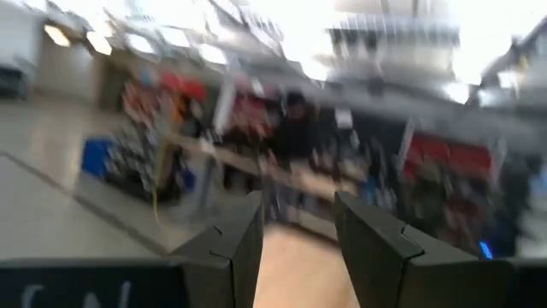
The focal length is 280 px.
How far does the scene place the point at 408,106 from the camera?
3.659 metres

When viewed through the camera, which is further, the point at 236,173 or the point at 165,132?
the point at 236,173

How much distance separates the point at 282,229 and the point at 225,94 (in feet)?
8.656

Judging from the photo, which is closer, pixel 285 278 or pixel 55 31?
pixel 285 278

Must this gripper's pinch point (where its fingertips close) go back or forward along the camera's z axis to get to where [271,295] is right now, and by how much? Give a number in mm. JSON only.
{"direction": "forward", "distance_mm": 364}

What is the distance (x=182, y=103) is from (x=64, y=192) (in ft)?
4.573

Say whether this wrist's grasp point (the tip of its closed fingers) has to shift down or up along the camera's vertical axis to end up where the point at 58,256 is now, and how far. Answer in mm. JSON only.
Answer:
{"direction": "down", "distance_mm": 605}

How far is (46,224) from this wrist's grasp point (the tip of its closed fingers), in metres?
2.593

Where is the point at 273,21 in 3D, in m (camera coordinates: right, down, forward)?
(-0.037, -1.819, 3.726)

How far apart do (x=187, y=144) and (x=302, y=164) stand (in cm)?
112.3

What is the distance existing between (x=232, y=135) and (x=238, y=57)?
5.660 ft

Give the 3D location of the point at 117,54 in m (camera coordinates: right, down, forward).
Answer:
(-2.568, -1.656, 4.451)

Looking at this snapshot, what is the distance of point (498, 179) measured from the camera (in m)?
3.308

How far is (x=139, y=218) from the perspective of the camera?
2536 millimetres

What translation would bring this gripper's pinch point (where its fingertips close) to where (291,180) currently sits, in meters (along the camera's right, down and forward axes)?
(0.105, 0.165, 1.983)

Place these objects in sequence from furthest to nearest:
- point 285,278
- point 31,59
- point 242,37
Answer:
1. point 31,59
2. point 242,37
3. point 285,278

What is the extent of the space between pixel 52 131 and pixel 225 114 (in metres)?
2.992

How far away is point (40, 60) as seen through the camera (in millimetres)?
4445

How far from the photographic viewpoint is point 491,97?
3.357 meters

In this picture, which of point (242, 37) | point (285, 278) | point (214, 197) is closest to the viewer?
point (285, 278)

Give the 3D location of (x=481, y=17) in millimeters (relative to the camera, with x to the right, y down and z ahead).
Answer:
(2097, -1414, 2789)

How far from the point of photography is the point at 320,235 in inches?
32.12

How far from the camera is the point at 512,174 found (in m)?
3.267

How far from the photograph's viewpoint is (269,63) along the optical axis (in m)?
4.000

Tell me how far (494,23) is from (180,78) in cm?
324.1

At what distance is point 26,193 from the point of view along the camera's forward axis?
239.1cm
